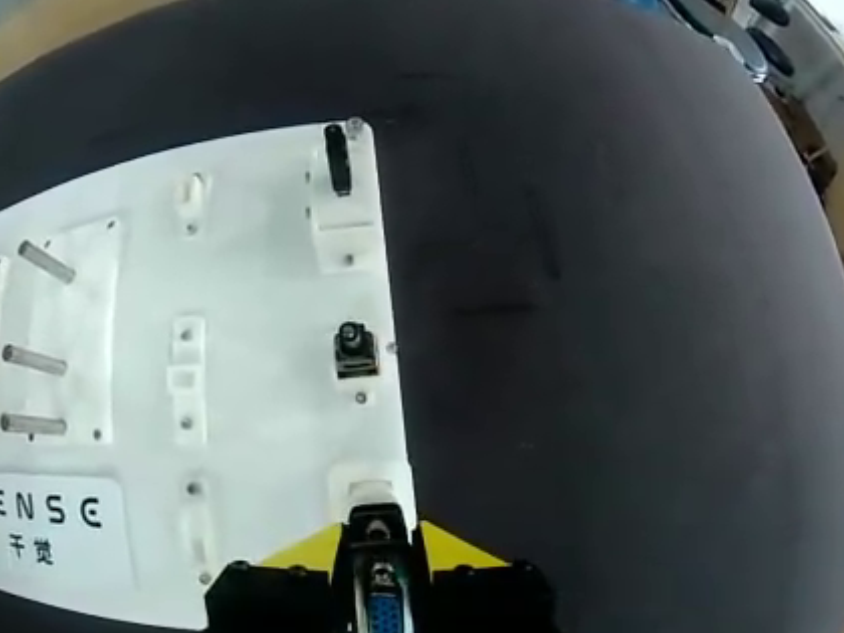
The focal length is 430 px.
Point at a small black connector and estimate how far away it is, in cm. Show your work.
Pixel: (358, 344)
Edge pixels: (352, 321), (357, 375)
Apparent span = √((357 - 352)² + (375 - 321)²) = 54 px
Actual span ≈ 2.1 cm
Depth = focal length × actual span / apparent span = 430 × 2.1 / 54 = 16.7 cm
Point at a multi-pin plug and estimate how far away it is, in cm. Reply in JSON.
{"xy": [384, 615], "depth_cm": 10.3}
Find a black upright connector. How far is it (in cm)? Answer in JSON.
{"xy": [336, 159], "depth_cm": 14.9}
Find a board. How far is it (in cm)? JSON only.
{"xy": [264, 310], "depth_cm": 18.2}
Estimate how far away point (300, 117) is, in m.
0.21
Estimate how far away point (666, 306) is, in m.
0.20
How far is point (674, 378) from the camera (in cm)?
19.9
